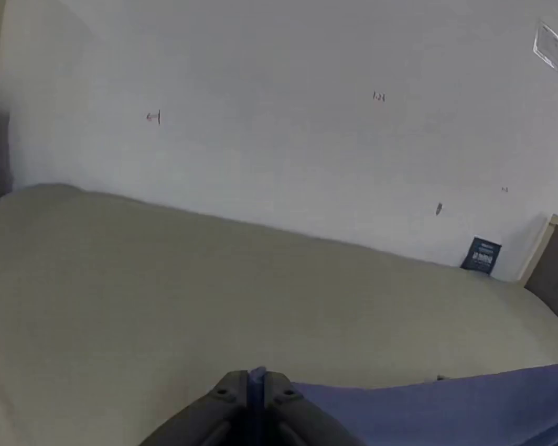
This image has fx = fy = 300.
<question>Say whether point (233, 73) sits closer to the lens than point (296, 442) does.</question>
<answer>Nope.</answer>
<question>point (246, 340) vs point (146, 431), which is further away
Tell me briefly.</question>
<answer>Looking at point (246, 340) and point (146, 431), the one further back is point (246, 340).</answer>
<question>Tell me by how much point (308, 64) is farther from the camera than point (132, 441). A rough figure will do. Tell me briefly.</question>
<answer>The range offset of point (308, 64) beyond point (132, 441) is 21 in.</answer>
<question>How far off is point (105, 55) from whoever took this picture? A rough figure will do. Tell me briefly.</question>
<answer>From the viewpoint of this photo, point (105, 55) is 29 in away.</answer>
